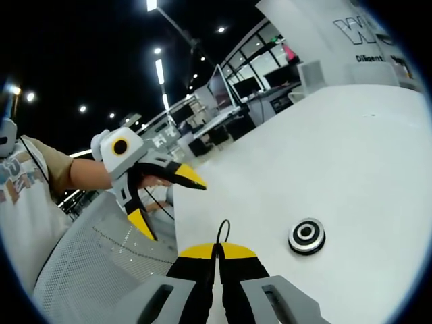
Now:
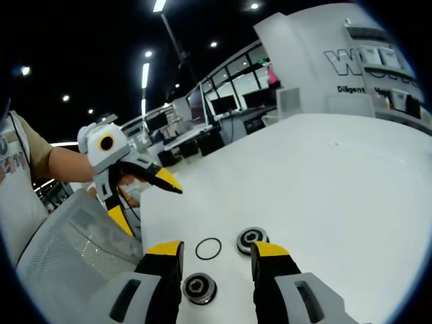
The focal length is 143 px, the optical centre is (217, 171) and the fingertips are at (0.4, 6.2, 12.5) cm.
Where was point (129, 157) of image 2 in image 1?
[147, 158]
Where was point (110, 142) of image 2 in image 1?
[124, 146]
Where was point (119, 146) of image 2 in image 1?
[135, 148]
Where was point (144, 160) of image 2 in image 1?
[163, 159]
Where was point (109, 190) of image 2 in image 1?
[128, 194]
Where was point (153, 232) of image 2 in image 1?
[187, 231]
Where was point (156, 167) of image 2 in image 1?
[175, 164]
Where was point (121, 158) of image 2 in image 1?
[138, 160]
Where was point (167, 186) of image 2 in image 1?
[189, 183]
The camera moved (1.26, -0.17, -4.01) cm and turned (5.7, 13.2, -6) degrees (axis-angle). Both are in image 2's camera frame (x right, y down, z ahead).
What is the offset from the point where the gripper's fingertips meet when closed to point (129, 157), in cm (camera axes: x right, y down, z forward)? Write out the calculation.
Match in image 1: (147, 158)
Lens distortion: too large to triangulate
Estimated depth ~ 21.1 cm
Right of the camera ~ -15.2 cm
Down from the camera ~ -2.4 cm
From the fingertips = (right, down, depth) - fingertips = (-15.2, -2.4, 21.1) - (0.4, 6.2, 12.5) = (-15.6, -8.6, 8.6) cm
Between the fingers? no
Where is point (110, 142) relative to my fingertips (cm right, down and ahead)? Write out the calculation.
Match in image 1: (124, 146)
Lens distortion: too large to triangulate
Estimated depth ~ 17.9 cm
Right of the camera ~ -17.3 cm
Down from the camera ~ -4.6 cm
From the fingertips = (right, down, depth) - fingertips = (-17.3, -4.6, 17.9) - (0.4, 6.2, 12.5) = (-17.7, -10.8, 5.4) cm
Between the fingers? no
